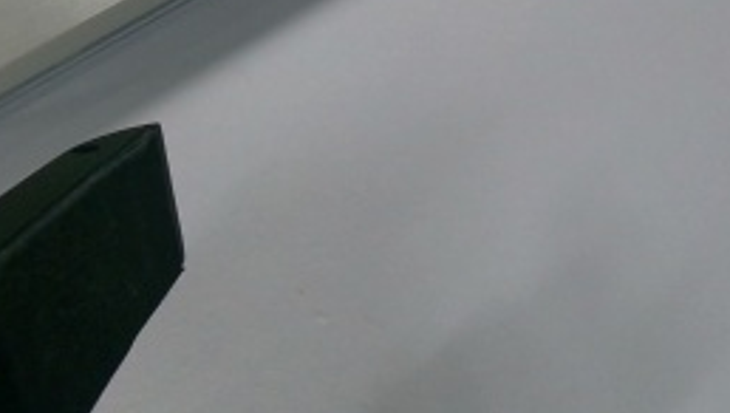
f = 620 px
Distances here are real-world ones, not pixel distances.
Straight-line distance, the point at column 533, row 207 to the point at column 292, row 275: seven centimetres.
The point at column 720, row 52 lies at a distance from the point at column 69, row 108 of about twenty-three centimetres.
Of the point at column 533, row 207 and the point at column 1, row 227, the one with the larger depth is the point at column 533, row 207.
